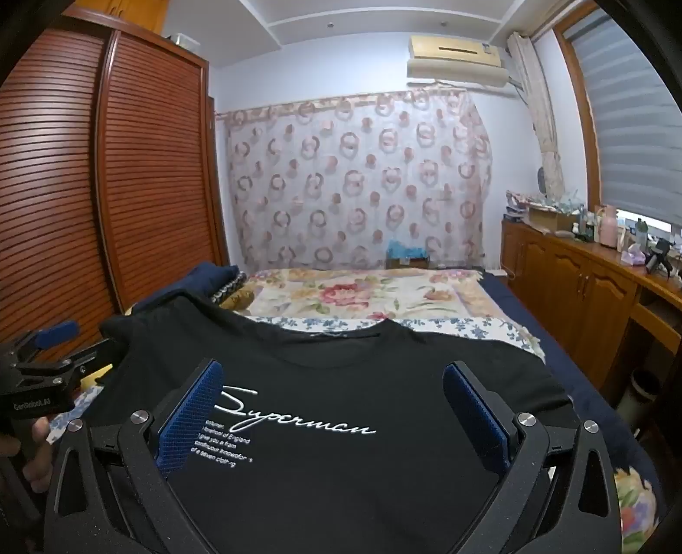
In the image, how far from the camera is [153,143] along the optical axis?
0.81 m

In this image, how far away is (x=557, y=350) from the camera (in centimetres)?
66.6

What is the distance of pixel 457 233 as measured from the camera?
2039 millimetres

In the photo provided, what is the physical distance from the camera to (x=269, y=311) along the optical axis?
115.0 cm

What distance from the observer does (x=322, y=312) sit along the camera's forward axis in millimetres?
1138

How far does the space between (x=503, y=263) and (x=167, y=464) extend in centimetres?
248.7

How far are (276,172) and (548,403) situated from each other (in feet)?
7.51

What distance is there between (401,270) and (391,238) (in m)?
0.65

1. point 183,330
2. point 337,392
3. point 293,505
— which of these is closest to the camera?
point 293,505

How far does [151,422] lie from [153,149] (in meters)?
1.20

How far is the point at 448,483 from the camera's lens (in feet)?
0.52

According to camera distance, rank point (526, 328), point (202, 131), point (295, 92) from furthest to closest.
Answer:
1. point (295, 92)
2. point (202, 131)
3. point (526, 328)

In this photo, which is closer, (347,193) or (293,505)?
(293,505)

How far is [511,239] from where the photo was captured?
185.1 cm

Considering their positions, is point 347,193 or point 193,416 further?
point 347,193

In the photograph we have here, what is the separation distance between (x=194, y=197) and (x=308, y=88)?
1462 millimetres

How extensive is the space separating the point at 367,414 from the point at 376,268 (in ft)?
6.65

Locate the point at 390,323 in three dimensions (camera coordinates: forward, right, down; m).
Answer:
(0.410, 0.078, 0.073)

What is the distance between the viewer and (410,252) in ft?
6.79

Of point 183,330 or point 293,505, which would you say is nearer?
point 293,505

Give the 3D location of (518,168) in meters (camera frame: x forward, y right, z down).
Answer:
(1.807, 1.542, -0.949)

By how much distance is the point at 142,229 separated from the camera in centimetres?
81.8

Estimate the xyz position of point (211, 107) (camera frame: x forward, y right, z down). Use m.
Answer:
(1.858, -1.152, -1.553)
